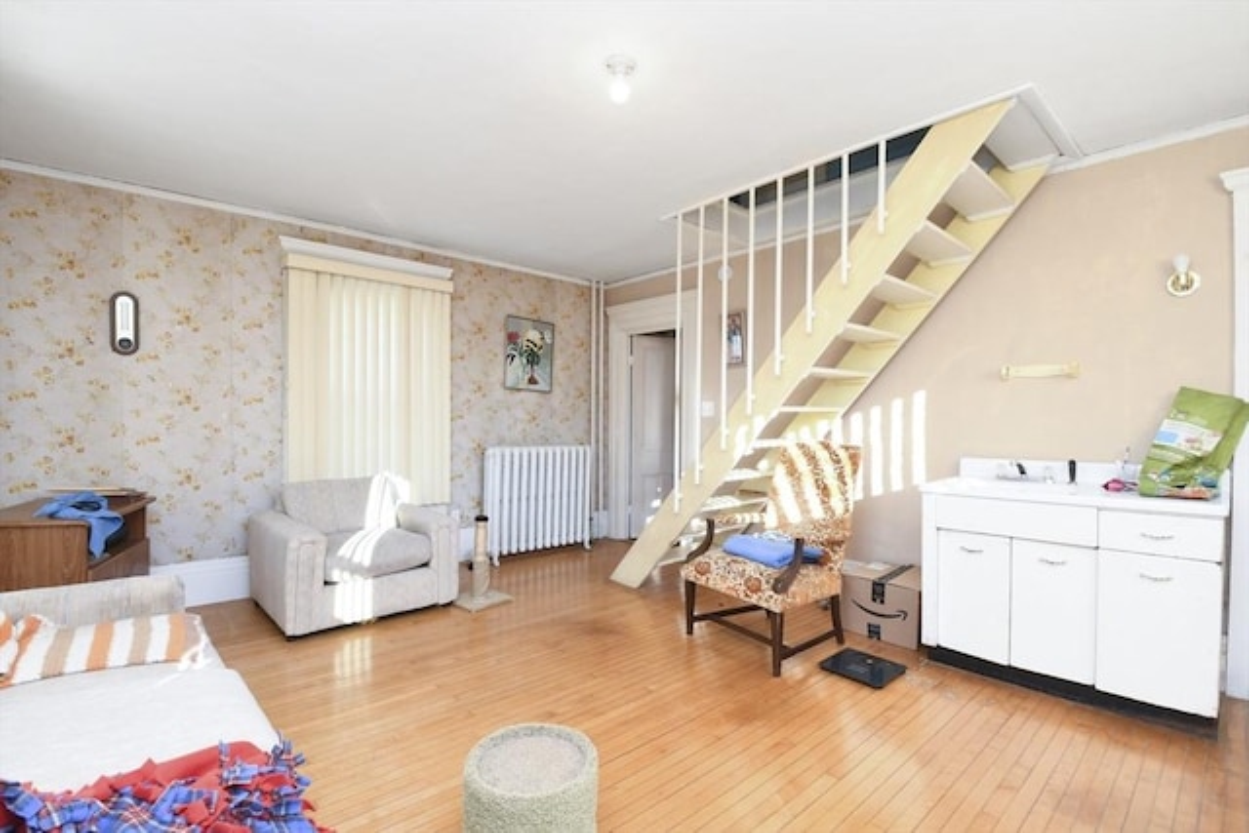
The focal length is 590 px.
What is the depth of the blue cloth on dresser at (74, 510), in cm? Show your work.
Endpoints: (41, 505), (105, 553)
True span ≈ 35.6 cm
Span in pixels = sqrt((105 - 41)^2 + (553 - 505)^2) = 80 px
Distance = focal length * true span / span in pixels = 590 * 35.6 / 80 = 262.6 cm
